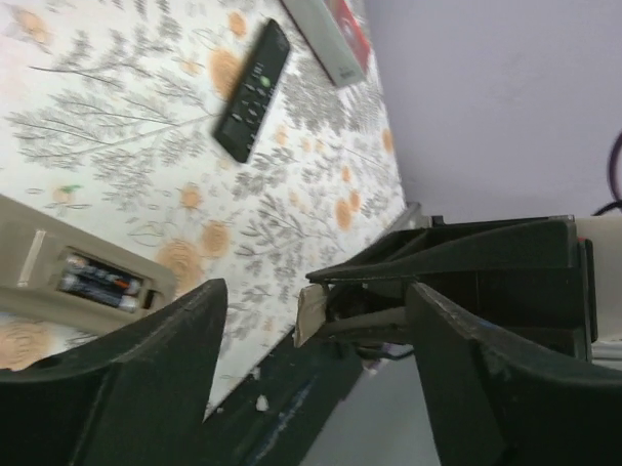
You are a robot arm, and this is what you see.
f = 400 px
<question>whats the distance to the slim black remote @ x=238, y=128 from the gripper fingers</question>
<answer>0.219 metres.</answer>
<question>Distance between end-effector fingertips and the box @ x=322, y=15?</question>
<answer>0.375 metres.</answer>
